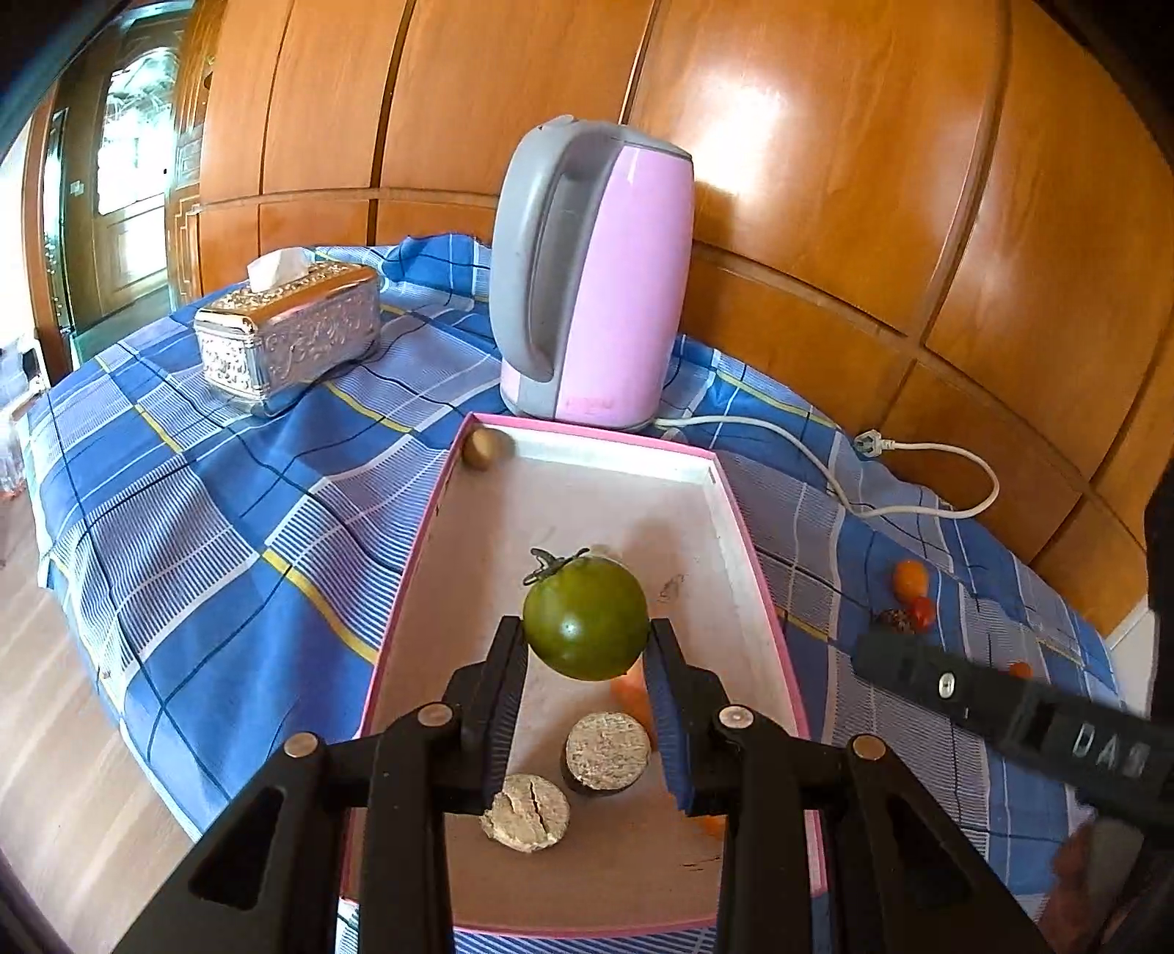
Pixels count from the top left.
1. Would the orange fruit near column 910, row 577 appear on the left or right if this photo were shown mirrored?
left
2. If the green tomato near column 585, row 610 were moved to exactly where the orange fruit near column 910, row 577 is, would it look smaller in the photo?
yes
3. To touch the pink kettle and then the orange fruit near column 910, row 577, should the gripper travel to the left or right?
right
